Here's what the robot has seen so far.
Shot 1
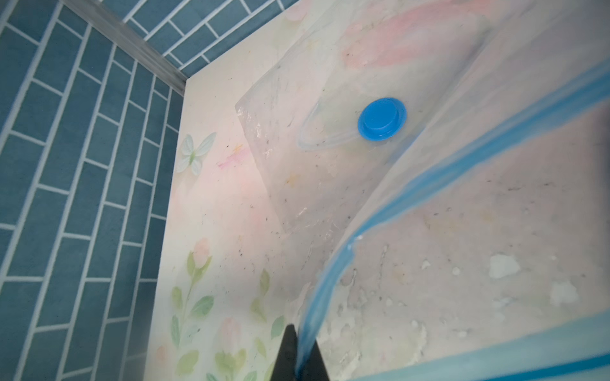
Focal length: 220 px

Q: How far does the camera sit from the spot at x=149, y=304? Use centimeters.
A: I'd estimate 39.7 centimeters.
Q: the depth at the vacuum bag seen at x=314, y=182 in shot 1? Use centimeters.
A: About 28.2 centimeters from the camera.
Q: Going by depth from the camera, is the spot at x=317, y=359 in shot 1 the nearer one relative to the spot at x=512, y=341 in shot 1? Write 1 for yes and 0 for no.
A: 1
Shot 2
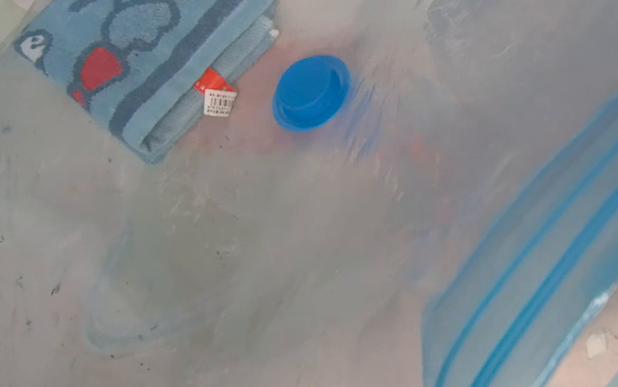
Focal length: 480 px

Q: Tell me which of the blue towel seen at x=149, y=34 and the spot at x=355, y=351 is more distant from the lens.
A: The blue towel seen at x=149, y=34 is further away.
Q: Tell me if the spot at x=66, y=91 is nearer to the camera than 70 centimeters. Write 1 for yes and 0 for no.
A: 1
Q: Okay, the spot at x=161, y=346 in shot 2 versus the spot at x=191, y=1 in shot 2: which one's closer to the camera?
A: I'd say the spot at x=161, y=346 in shot 2.
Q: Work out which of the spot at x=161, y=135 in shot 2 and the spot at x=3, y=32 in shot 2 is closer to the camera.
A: The spot at x=161, y=135 in shot 2, it seems.
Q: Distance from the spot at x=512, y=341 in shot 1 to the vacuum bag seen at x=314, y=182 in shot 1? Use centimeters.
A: About 22.2 centimeters apart.
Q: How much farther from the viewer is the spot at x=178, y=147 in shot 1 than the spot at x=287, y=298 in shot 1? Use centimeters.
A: 21.5 centimeters.
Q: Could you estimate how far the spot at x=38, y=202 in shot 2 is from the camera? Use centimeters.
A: 36.5 centimeters, roughly.
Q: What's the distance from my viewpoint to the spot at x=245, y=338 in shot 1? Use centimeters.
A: 25.8 centimeters, roughly.
